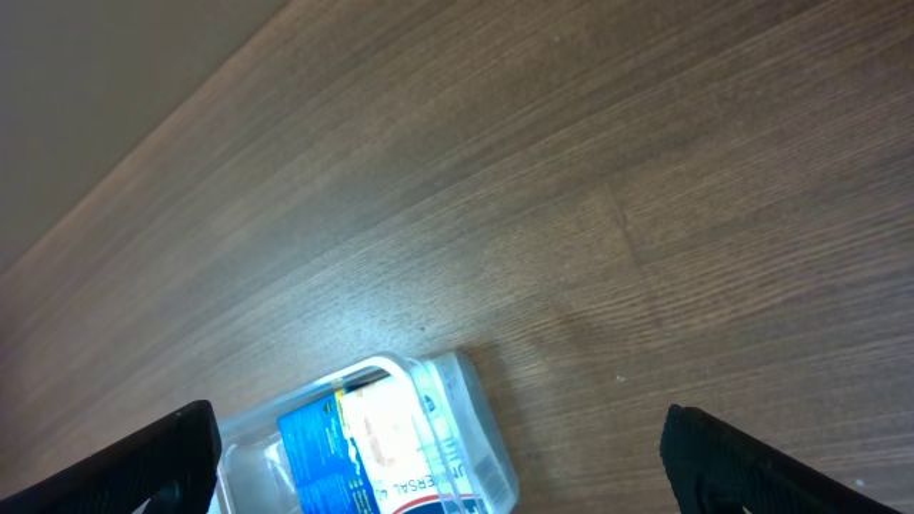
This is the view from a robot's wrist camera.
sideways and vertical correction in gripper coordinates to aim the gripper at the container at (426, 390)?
1.8 centimetres to the left, then 12.7 centimetres down

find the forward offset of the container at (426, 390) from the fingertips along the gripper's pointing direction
approx. 15.8 centimetres

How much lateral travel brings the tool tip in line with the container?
1.8 centimetres to the left

